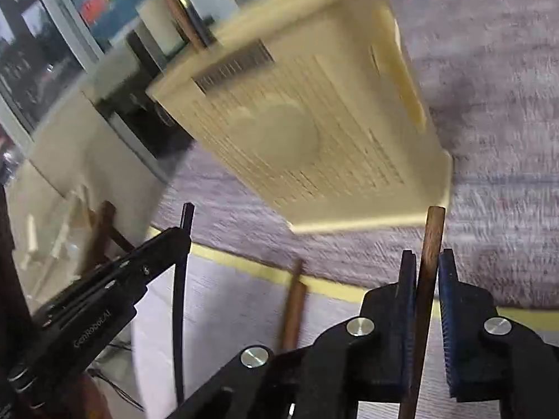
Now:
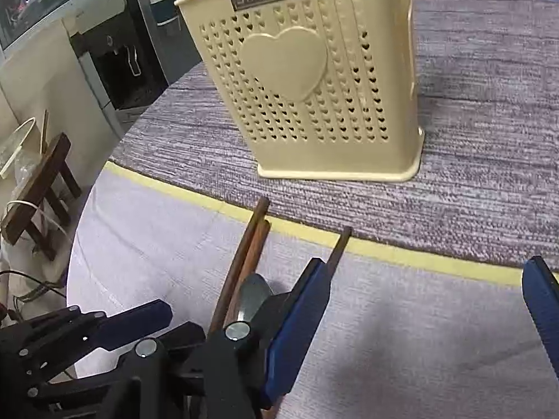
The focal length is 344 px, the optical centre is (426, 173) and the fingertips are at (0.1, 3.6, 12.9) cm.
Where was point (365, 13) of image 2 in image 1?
[334, 69]
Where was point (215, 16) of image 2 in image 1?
[189, 99]
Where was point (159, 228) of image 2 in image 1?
[205, 296]
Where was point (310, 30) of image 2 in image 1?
[283, 98]
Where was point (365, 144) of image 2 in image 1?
[383, 191]
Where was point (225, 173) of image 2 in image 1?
[259, 231]
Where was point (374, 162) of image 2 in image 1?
[399, 207]
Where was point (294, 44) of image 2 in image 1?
[273, 114]
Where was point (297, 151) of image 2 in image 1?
[319, 207]
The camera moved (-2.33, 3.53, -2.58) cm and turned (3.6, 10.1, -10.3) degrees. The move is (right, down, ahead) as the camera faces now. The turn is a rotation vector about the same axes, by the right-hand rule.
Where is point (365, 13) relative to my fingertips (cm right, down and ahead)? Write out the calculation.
Same point in image 1: (334, 69)
Lens distortion: large, but it mostly cancels out here
Without the rotation = (334, 69) rotated by (-3.6, -10.1, 10.3) degrees = (288, 66)
Parallax in x = 288 - 365 = -77 px
Pixels from centre = 288 - 426 = -138 px
Depth = (focal length * move right - pixels from centre * move ahead) / parallax = (344 * (-2.33) - (-138) * (-2.58)) / (-77) = (-801.52 - 356.04) / (-77) = -1157.56 / (-77) = 15.0 cm
Right of the camera ~ -3.0 cm
Down from the camera ~ -7.6 cm
Offset = (right, down, depth) - fingertips = (-3.0, -7.6, 15.0) - (0.1, 3.6, 12.9) = (-3.1, -11.2, 2.1) cm
Between the fingers? no
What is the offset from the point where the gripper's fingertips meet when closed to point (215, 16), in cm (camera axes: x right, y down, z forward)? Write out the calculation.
Same point in image 1: (189, 99)
Lens distortion: large, but it mostly cancels out here
Without the rotation = (189, 99) rotated by (-3.6, -10.1, 10.3) degrees = (110, 60)
Parallax in x = 110 - 215 = -105 px
Pixels from centre = 110 - 426 = -316 px
Depth = (focal length * move right - pixels from centre * move ahead) / parallax = (344 * (-2.33) - (-316) * (-2.58)) / (-105) = (-801.52 - 815.28) / (-105) = -1616.8 / (-105) = 15.4 cm
Right of the camera ~ -12.0 cm
Down from the camera ~ -9.0 cm
Offset = (right, down, depth) - fingertips = (-12.0, -9.0, 15.4) - (0.1, 3.6, 12.9) = (-12.1, -12.6, 2.5) cm
Between the fingers? no
